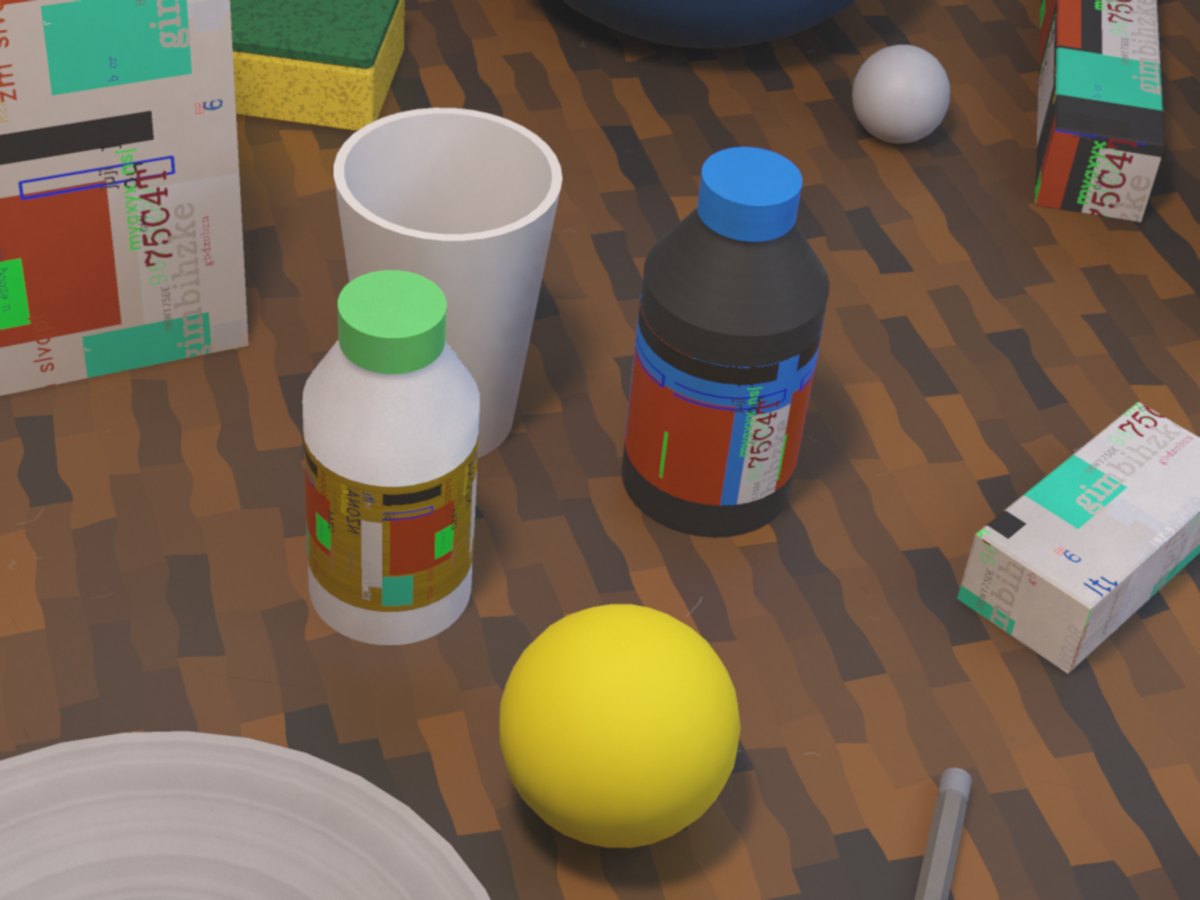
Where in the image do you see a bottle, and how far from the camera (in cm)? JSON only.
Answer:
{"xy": [725, 353], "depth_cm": 61.8}

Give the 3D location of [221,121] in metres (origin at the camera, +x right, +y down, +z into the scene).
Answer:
(-0.122, -0.105, 0.657)

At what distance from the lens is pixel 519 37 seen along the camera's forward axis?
888 mm

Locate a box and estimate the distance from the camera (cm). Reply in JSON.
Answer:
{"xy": [1090, 539], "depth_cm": 63.9}

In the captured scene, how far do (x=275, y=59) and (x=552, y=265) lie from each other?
0.143 metres

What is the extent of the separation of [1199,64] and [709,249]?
39.9 cm

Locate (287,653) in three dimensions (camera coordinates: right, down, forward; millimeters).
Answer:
(-95, 62, 621)

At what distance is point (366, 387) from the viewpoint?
0.569 metres

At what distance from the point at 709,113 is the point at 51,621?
369mm

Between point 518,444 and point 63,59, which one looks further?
point 518,444

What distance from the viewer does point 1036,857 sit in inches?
23.05

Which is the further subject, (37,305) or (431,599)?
(37,305)

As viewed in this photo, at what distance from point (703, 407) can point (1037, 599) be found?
0.119 meters

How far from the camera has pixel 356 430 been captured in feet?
1.877

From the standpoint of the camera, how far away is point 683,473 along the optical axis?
2.147 feet

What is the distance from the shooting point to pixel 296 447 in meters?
0.688

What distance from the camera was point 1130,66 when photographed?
2.741 ft

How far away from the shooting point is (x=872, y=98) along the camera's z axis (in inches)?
32.53

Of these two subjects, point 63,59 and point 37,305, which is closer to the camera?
point 63,59
